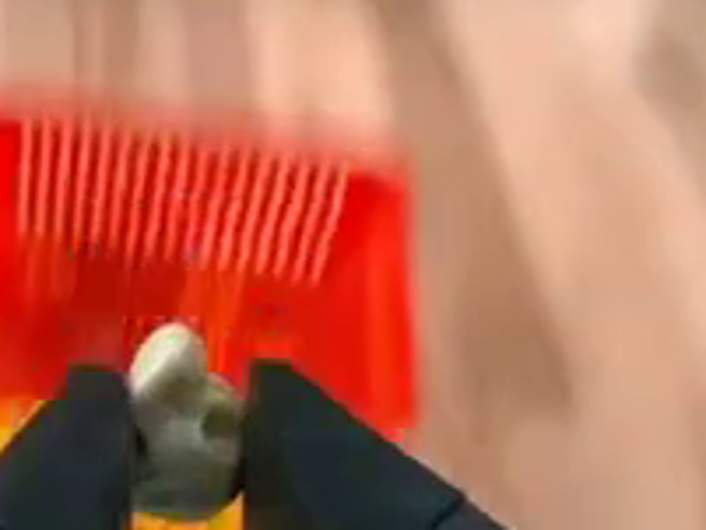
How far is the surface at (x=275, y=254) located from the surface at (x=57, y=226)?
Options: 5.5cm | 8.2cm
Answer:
8.2cm
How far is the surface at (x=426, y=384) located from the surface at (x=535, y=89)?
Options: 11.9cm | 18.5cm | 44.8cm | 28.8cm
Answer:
18.5cm
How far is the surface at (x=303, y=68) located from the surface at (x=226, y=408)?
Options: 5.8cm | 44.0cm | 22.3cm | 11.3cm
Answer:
44.0cm
